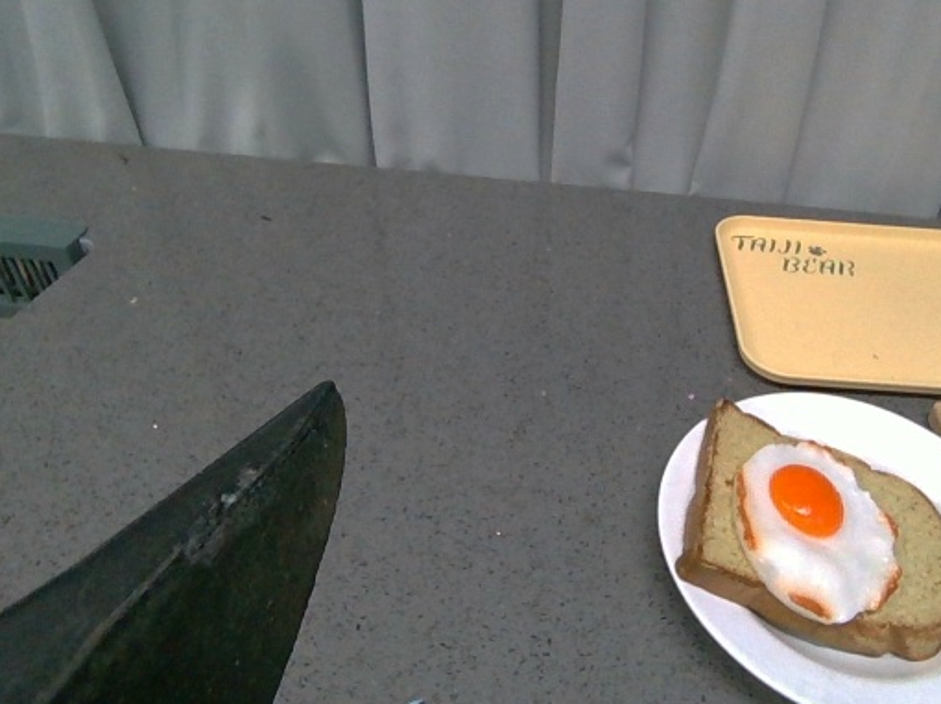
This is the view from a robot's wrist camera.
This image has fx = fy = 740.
lateral move to align with the plate at column 812, row 679: Right by 9.2 centimetres
the plate at column 812, row 679 depth: 32.2 centimetres
